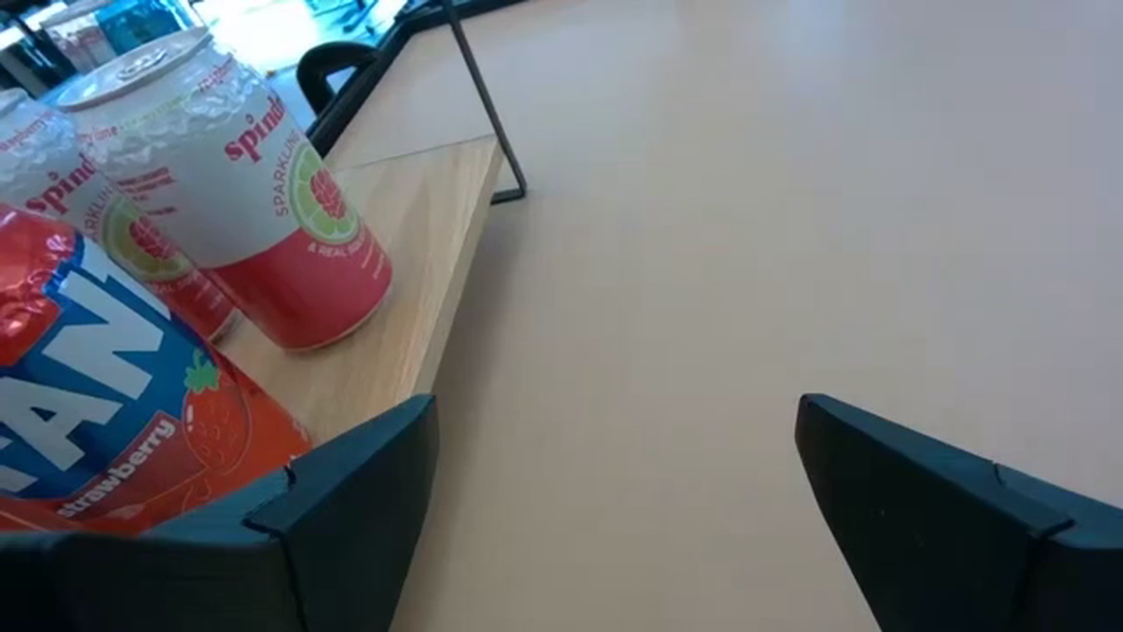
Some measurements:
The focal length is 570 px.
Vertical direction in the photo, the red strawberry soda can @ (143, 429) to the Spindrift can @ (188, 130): up.
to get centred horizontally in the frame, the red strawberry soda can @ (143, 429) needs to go right.
